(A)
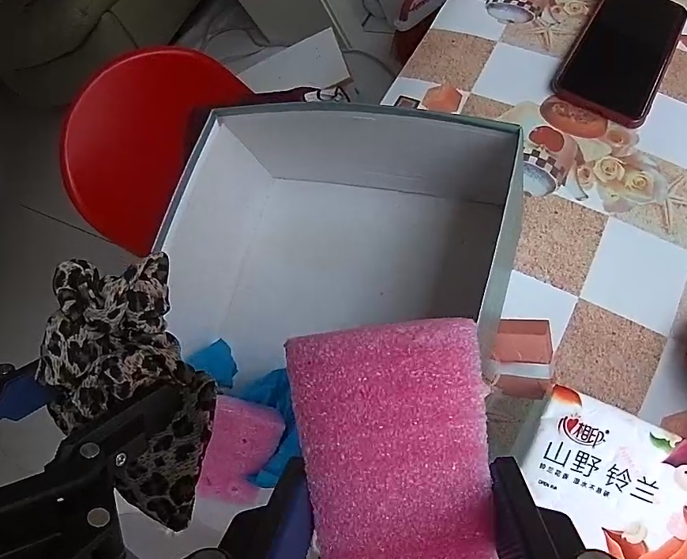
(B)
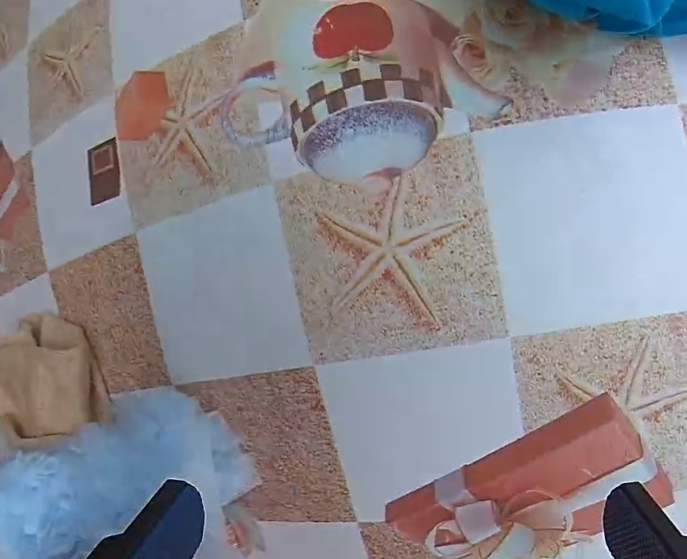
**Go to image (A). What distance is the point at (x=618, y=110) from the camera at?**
0.306m

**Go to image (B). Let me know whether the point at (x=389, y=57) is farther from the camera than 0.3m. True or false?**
false

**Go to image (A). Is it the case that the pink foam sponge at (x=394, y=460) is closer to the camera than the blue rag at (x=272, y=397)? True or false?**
true

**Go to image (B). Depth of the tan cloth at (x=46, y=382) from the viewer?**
0.184m

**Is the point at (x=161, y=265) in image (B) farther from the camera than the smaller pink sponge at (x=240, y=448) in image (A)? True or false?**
false

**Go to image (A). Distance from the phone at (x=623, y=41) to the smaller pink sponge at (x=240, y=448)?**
0.426m

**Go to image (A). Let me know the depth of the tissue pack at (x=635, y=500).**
0.187m

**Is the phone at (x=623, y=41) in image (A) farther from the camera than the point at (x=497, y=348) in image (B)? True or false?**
true

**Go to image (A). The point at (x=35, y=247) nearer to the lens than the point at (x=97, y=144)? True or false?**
false

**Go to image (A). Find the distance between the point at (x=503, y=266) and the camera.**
0.252m

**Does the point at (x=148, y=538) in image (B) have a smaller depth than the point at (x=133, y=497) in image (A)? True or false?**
true

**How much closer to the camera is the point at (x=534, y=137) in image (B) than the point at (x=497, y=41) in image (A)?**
0.236m

